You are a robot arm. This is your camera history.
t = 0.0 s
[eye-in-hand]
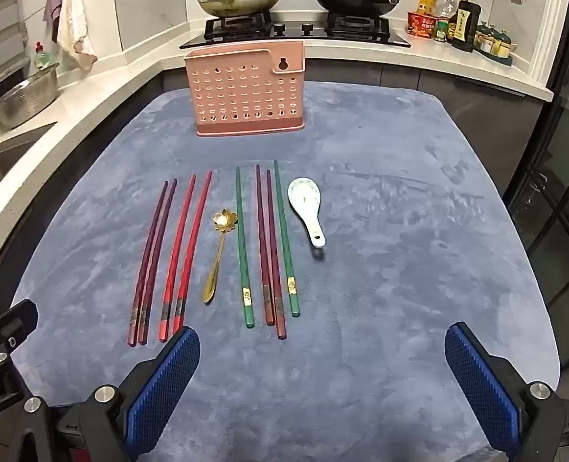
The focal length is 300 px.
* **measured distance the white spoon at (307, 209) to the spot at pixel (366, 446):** 253 millimeters
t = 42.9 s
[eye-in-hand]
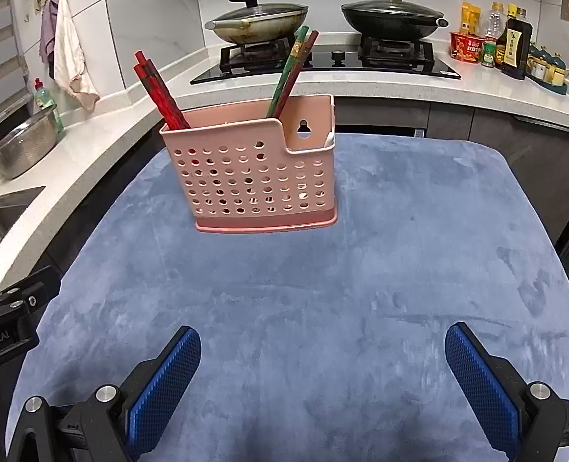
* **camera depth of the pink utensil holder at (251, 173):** 319 millimeters
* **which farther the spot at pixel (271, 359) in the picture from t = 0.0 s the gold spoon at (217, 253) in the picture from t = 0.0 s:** The gold spoon at (217, 253) in the picture from t = 0.0 s
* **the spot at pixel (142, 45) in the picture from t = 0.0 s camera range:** 839 millimeters
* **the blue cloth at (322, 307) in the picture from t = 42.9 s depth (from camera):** 288 millimeters
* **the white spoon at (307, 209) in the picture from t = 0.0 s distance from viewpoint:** 348 millimeters
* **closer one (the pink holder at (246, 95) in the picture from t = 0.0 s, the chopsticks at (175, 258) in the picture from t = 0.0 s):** The chopsticks
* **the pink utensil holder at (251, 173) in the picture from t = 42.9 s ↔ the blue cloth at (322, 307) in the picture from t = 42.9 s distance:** 156 millimeters
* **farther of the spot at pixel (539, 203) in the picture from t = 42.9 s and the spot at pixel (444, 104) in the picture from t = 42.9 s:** The spot at pixel (539, 203) in the picture from t = 42.9 s
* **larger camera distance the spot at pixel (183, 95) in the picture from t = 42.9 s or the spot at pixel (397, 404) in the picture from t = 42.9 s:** The spot at pixel (183, 95) in the picture from t = 42.9 s
